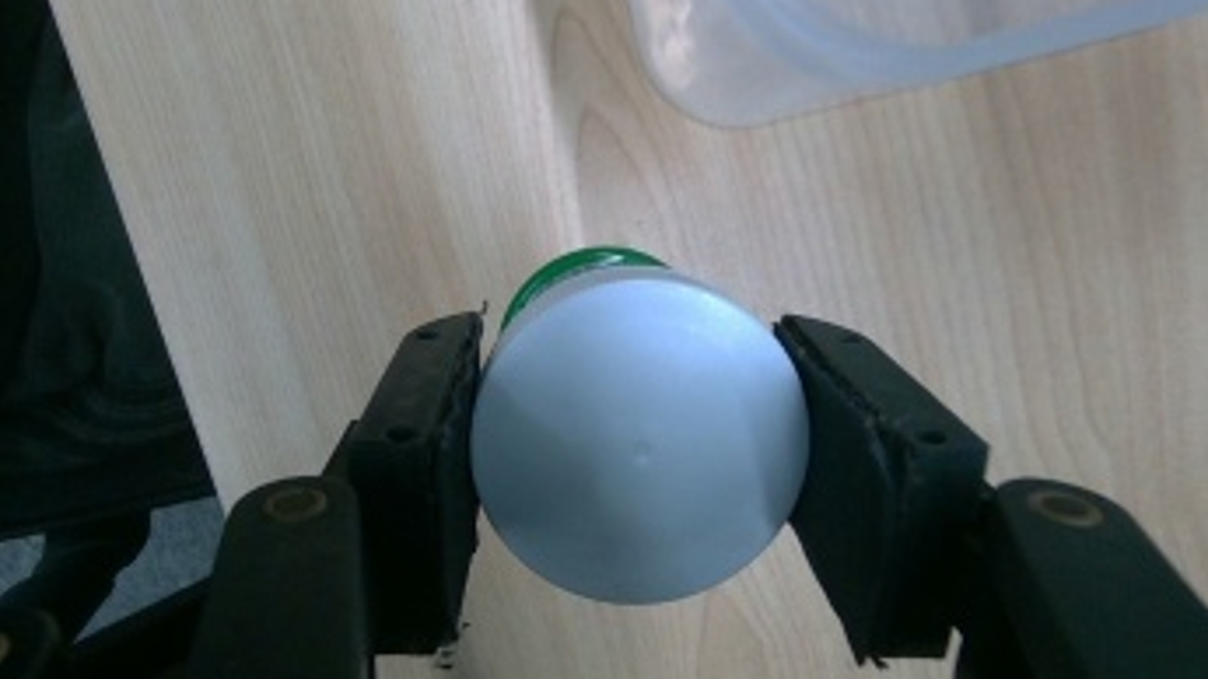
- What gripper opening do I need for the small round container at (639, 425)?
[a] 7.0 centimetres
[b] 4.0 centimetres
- b
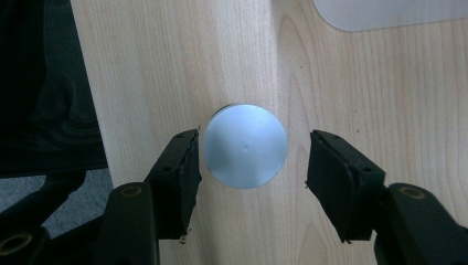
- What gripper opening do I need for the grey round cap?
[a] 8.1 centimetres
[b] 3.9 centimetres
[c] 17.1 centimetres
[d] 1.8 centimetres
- b
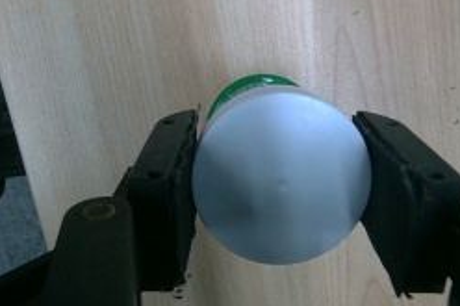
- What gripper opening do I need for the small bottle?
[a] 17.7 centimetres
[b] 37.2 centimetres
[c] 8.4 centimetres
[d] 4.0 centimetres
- d
